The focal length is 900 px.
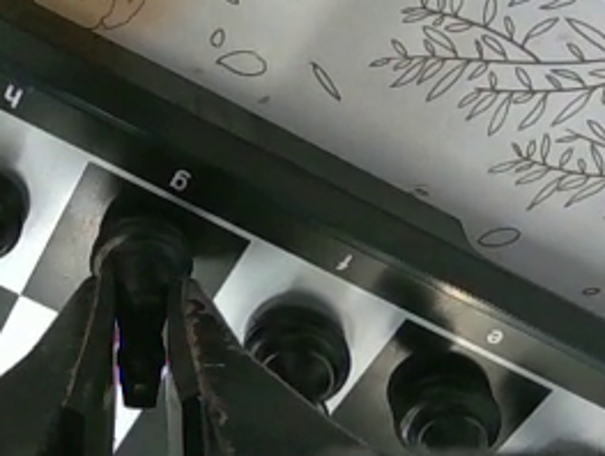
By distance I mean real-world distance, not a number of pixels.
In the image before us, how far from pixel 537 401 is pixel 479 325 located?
0.068 ft

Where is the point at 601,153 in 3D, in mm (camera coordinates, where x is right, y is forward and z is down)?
(53, 172, -14)

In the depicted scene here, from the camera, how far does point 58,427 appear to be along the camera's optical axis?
8.5 cm

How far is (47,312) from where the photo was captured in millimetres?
165

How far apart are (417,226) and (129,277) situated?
0.051m

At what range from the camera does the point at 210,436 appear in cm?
8.5

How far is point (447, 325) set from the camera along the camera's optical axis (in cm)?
16.8

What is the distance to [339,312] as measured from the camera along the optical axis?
0.166 meters

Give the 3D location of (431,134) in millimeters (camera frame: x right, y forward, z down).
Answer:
(23, 169, -17)

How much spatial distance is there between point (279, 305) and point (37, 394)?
0.076m

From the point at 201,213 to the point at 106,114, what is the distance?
24 millimetres

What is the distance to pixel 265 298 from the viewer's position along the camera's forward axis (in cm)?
16.4

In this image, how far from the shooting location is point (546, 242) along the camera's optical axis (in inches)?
7.09

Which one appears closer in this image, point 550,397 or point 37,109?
point 37,109

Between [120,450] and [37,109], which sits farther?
[120,450]

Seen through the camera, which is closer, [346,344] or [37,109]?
[37,109]

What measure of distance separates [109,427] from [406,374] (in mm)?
61

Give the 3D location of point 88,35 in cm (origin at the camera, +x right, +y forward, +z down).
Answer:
(-3.7, 15.0, -3.3)

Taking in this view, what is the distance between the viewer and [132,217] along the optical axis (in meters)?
0.155

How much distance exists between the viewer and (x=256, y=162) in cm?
15.3

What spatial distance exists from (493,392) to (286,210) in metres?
0.054
